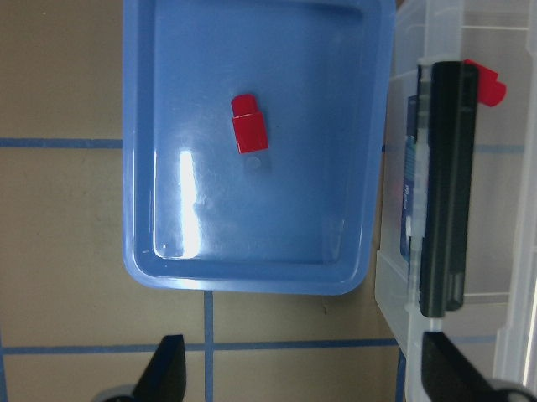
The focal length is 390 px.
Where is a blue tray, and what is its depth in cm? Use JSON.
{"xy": [274, 219], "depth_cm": 41.4}
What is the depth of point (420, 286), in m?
0.294
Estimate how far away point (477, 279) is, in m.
0.450
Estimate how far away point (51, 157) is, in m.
0.378
